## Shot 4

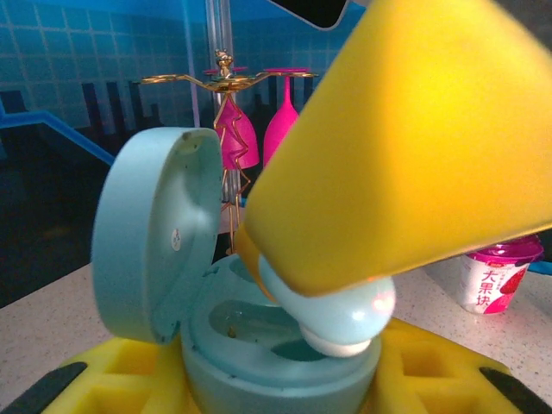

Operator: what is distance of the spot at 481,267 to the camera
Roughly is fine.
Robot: 413 mm
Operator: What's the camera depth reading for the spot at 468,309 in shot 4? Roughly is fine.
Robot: 452 mm
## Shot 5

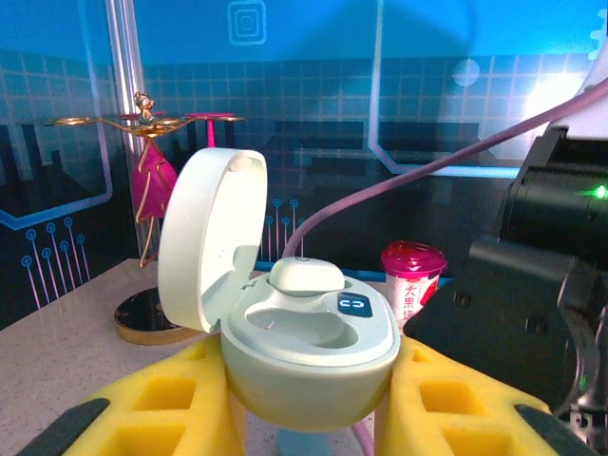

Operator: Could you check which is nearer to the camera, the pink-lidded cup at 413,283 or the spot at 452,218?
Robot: the pink-lidded cup at 413,283
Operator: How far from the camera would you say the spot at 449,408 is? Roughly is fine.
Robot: 69 mm
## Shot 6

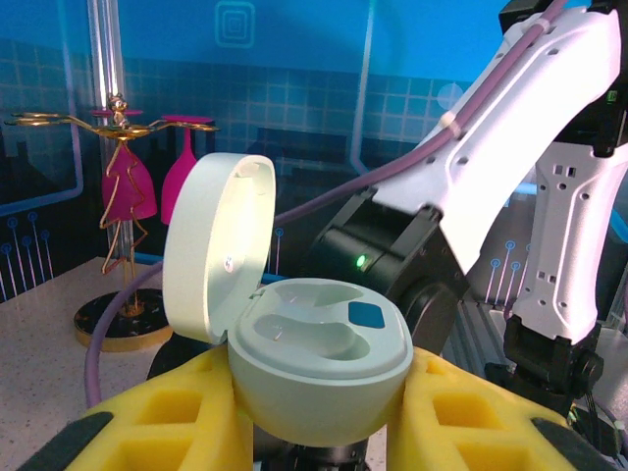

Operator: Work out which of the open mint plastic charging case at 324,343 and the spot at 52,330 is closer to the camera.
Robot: the open mint plastic charging case at 324,343
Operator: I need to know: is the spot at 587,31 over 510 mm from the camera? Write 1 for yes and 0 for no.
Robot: 0
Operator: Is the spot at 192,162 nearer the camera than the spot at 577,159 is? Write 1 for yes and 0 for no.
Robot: 0
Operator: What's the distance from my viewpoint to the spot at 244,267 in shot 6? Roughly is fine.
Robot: 110 mm
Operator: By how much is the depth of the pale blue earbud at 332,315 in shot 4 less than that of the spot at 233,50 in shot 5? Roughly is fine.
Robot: 660 mm
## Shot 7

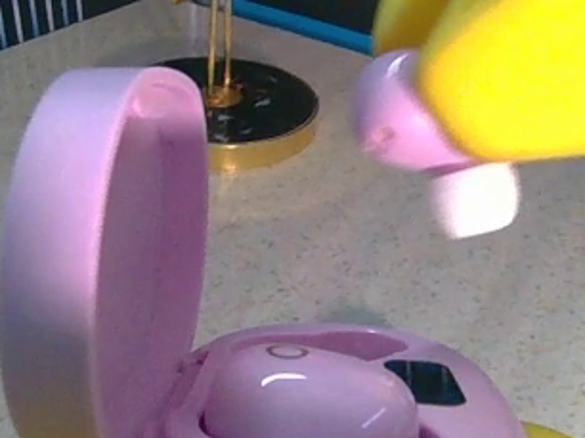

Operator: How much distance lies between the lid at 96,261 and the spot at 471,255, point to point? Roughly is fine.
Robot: 422 mm
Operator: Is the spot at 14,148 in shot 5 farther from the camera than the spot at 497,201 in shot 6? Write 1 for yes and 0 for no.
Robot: 1
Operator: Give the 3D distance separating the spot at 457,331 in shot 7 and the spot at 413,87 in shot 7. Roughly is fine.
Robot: 332 mm
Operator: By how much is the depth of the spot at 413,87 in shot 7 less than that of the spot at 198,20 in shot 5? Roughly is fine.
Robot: 621 mm
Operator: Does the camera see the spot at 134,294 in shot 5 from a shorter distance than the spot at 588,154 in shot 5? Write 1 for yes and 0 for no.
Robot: 0
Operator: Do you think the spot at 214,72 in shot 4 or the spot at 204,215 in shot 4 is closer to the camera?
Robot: the spot at 204,215 in shot 4
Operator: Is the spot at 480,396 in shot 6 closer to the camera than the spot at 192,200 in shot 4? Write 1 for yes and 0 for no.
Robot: 1
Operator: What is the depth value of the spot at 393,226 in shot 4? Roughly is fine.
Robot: 36 mm
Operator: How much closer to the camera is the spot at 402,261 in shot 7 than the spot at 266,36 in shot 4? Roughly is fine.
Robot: 250 mm
